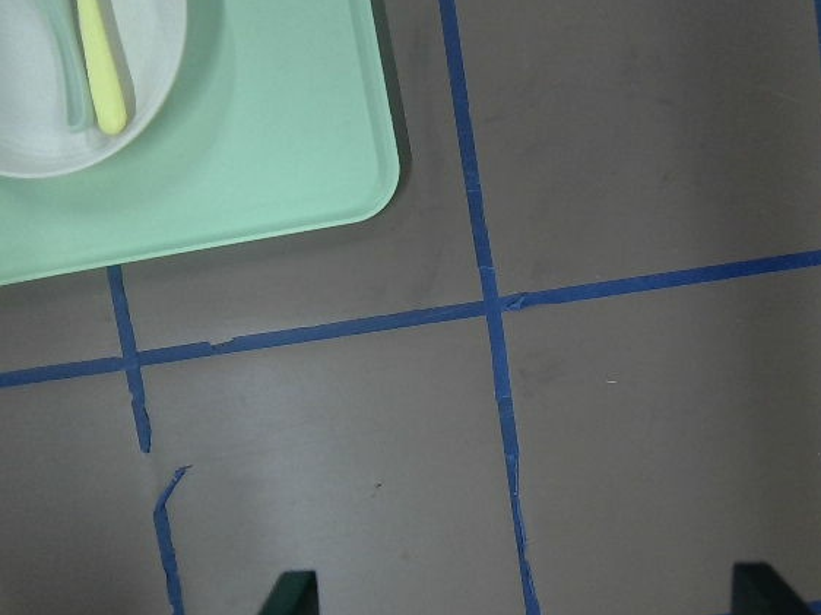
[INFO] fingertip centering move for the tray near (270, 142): left 0.144m / up 0.155m
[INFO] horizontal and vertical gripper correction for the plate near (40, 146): left 0.296m / up 0.153m
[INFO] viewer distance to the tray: 0.441m
